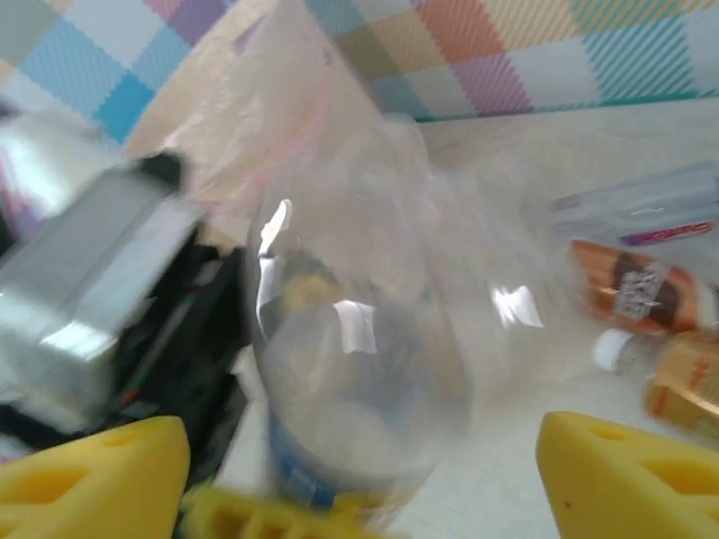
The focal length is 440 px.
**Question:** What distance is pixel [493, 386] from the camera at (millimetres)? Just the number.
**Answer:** 399

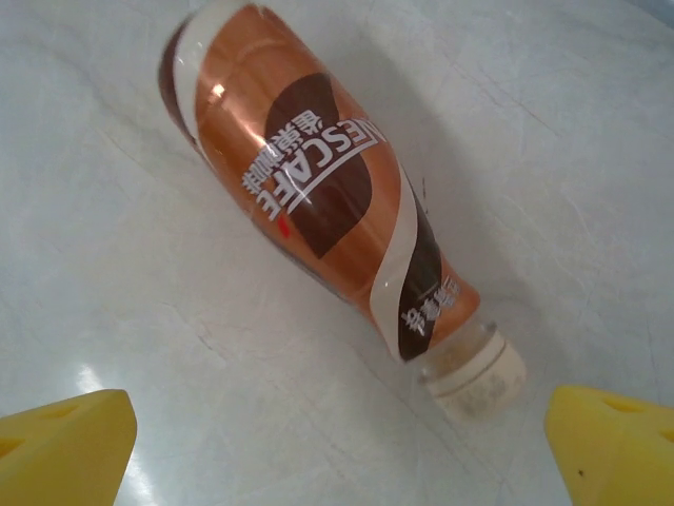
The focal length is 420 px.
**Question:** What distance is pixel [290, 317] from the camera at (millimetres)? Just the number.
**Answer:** 173

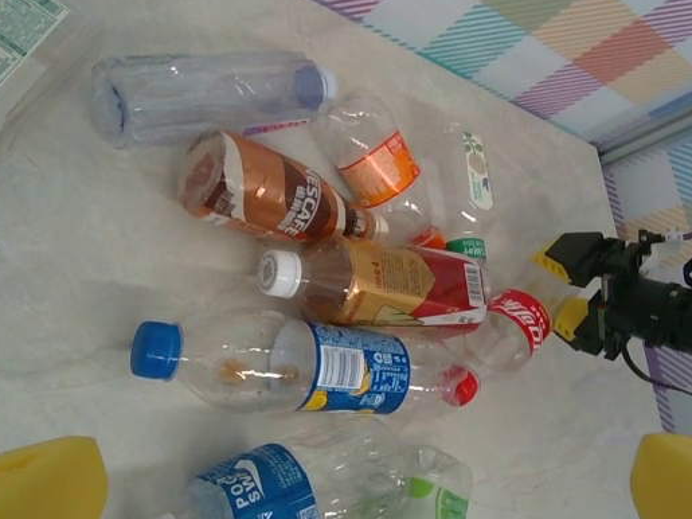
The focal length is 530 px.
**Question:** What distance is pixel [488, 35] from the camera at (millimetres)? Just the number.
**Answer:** 589

